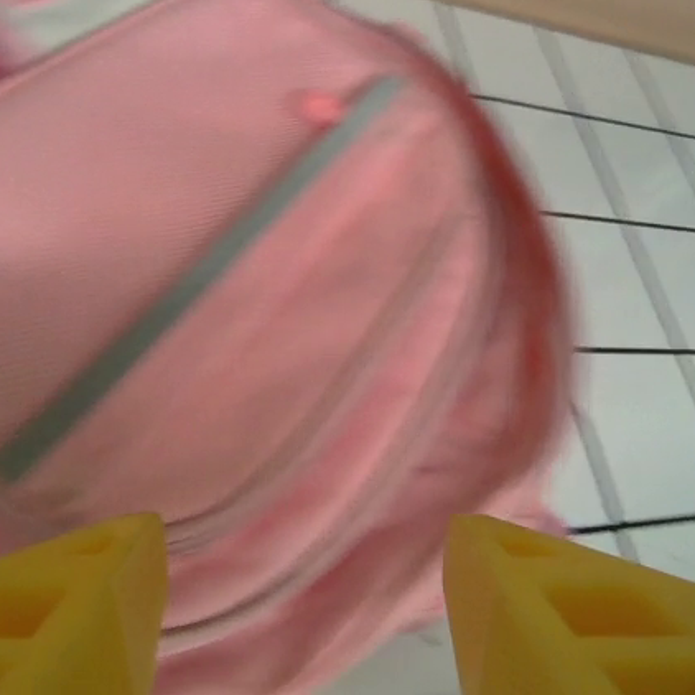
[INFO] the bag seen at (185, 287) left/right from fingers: 35 mm left
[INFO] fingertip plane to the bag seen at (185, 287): 111 mm
